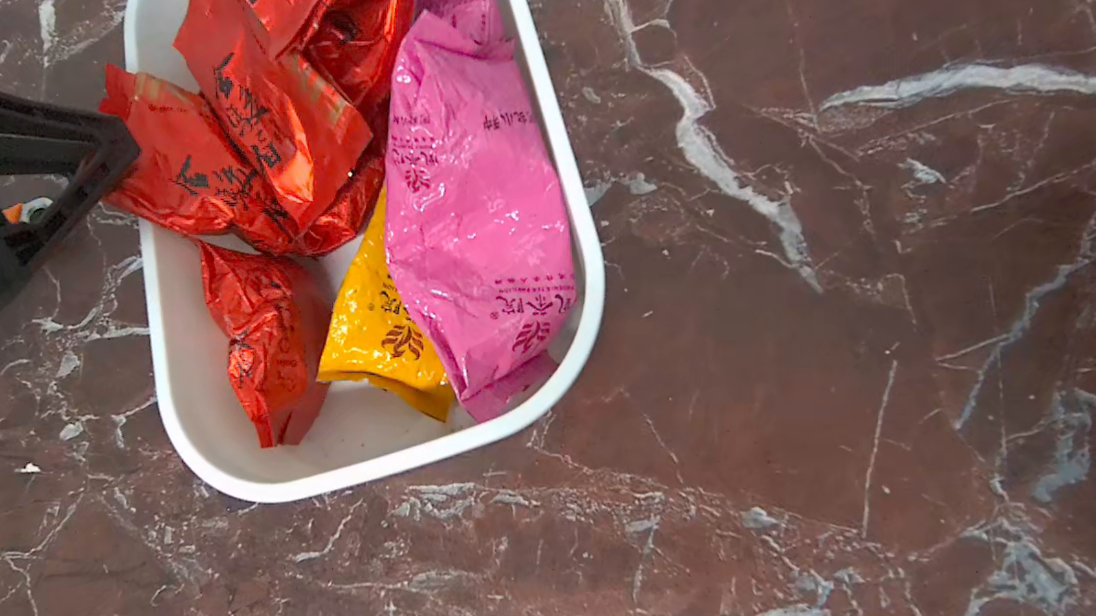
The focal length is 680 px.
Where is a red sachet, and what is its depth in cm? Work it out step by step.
Position in the image: (270, 309)
Endpoints: (253, 255), (306, 431)
Span in the image = sqrt((306 - 253)^2 + (431 - 255)^2) = 184 px
True span: about 6.8 cm
Distance = focal length * true span / span in the image = 680 * 6.8 / 184 = 25.1 cm
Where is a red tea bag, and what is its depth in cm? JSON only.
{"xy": [297, 129], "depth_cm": 25.6}
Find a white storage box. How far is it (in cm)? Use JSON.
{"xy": [364, 425], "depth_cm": 28.8}
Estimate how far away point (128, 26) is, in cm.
28.9
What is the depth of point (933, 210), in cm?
25.7
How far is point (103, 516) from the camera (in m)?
0.31
